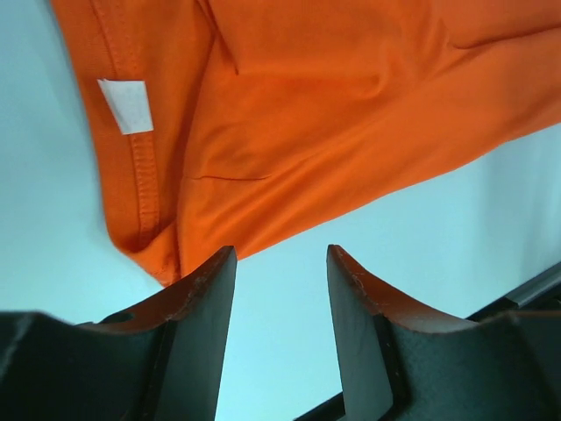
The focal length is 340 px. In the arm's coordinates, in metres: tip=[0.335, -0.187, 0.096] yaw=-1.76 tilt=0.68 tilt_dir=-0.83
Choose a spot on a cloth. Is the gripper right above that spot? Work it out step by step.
Cloth: at (333, 105)
Where the gripper would land: (224, 202)
Gap right in the picture ~ 0.078 m
Gap up in the picture ~ 0.057 m
Picture right, in the arm's axes = (cos(yaw), sin(yaw)) = (cos(-1.76), sin(-1.76)) = (-0.188, -0.982)
Picture up, in the arm's axes = (-sin(yaw), cos(yaw)) = (0.982, -0.188)
Move = gap right * picture right + gap up * picture up = 0.078 * (-0.188, -0.982) + 0.057 * (0.982, -0.188) = (0.041, -0.087) m
Target = tip + move = (0.335, -0.187) + (0.041, -0.087) = (0.376, -0.274) m
Length of the move = sqrt(0.041**2 + (-0.087)**2) = 0.096 m
Lined up (within 0.02 m)? 0.096 >= 0.02, so no
